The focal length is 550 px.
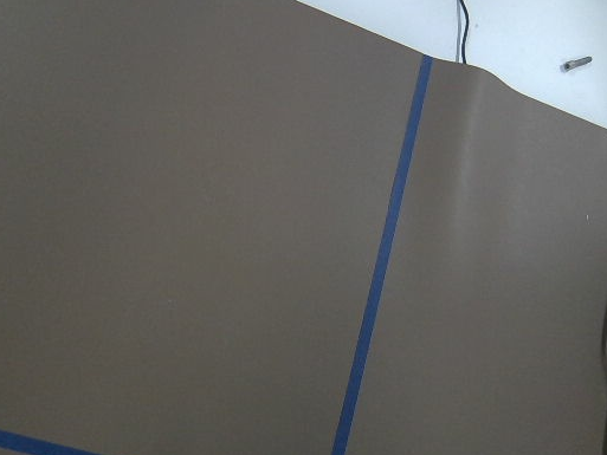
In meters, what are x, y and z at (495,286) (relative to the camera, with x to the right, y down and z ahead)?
(0.164, 0.051, 0.476)

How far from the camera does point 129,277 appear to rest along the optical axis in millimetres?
395

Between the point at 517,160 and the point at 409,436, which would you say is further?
the point at 517,160

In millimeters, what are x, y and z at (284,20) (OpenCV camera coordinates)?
(-16, -179, 476)

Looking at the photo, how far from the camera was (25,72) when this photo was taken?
40.6 centimetres

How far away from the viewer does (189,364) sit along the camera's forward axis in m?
0.39

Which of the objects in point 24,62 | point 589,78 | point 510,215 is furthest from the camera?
point 589,78

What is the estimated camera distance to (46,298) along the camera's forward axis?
37.6 centimetres

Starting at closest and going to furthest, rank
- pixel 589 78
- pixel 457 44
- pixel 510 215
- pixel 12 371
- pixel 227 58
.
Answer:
pixel 12 371
pixel 227 58
pixel 510 215
pixel 457 44
pixel 589 78

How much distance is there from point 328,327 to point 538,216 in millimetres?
226

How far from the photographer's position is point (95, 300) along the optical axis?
0.39 metres

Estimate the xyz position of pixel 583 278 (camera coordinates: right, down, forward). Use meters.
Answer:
(0.253, 0.046, 0.503)

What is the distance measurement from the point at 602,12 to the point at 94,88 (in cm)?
66.0

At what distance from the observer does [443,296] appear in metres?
0.46

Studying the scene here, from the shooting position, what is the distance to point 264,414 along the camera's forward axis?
0.40 metres

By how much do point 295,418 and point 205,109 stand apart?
249 mm

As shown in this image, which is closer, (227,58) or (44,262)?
(44,262)

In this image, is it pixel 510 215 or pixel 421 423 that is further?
pixel 510 215

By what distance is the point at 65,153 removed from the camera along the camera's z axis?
0.40m

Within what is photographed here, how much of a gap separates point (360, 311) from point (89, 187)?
22.7cm

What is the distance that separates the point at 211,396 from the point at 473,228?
262 millimetres

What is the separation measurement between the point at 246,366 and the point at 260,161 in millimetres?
161

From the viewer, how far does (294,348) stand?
16.40 inches
